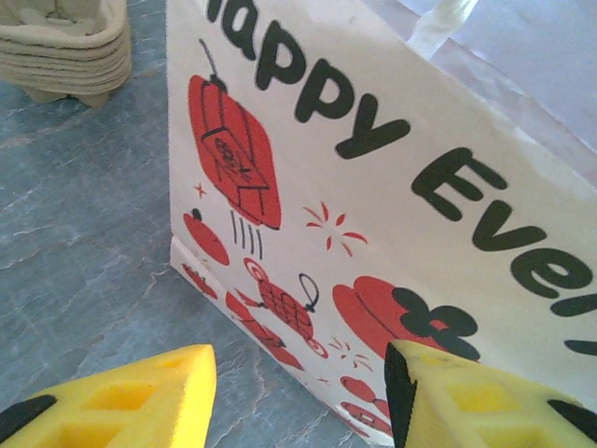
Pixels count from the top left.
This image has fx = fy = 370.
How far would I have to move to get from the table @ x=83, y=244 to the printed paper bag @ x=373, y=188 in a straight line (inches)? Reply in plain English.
Close to 10.3in.

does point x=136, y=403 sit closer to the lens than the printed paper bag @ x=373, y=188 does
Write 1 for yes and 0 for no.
1

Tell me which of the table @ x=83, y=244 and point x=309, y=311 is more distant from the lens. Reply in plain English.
The table @ x=83, y=244 is further away.

